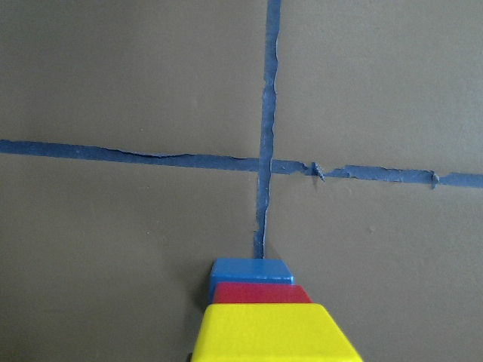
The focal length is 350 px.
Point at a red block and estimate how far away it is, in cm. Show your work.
Location: (227, 292)
Edges: (215, 292), (306, 292)
Span in pixels = 306 - 215 = 91 px
Real span: about 4.8 cm
Depth = focal length * real span / span in pixels = 350 * 4.8 / 91 = 18.5 cm
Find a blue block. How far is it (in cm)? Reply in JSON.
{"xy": [277, 273], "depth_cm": 21.4}
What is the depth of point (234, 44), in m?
0.256
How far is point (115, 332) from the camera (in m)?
0.249
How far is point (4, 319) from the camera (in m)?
0.246
